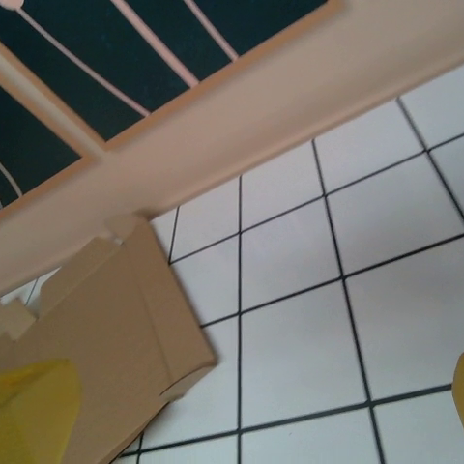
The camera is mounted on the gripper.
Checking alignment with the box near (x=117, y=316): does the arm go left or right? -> Pretty sure it's left.
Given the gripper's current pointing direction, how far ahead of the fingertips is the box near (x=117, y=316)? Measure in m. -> That'd be 0.288 m.
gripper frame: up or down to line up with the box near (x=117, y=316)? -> Move down.
